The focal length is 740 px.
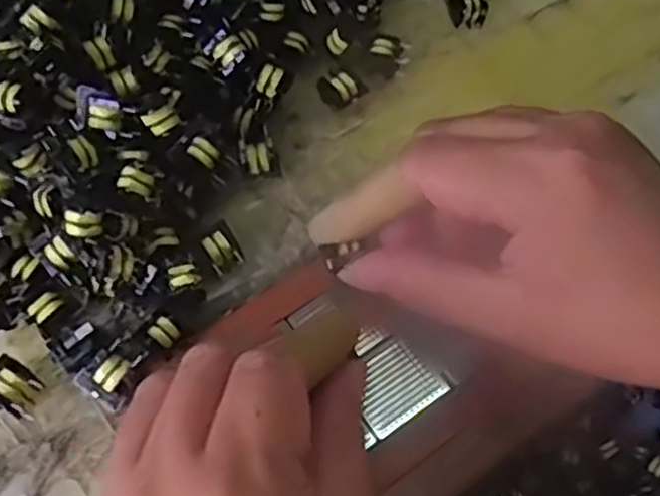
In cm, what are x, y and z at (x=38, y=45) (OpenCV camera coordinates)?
(-8.9, -6.2, 23.5)

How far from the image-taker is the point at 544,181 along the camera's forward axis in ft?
0.604

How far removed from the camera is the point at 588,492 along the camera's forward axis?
35.0cm

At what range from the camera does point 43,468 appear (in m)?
0.223

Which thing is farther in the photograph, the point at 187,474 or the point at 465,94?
the point at 465,94

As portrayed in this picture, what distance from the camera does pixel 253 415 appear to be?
0.547 ft

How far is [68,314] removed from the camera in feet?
0.775

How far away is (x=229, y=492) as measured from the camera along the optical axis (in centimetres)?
15.1

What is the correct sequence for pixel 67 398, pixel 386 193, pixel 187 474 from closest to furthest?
pixel 187 474, pixel 386 193, pixel 67 398

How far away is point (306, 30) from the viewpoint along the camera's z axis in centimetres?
28.7

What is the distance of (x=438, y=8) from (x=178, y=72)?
0.117 metres

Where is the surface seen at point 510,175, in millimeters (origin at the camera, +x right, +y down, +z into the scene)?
(47, -19, 188)

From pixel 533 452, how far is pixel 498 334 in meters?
0.169

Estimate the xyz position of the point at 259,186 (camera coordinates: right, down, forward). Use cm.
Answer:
(-2.4, -2.2, 26.3)

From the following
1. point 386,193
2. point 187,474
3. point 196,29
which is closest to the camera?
point 187,474

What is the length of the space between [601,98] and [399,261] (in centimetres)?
12.7

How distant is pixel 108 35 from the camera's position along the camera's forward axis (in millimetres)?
246

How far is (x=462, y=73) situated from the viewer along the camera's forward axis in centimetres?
29.0

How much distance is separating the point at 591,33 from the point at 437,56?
0.068 m

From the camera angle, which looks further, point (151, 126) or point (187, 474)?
point (151, 126)

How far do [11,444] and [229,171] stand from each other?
0.358 ft

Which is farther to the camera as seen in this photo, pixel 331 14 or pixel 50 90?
pixel 331 14

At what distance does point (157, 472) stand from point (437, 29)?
0.699 ft
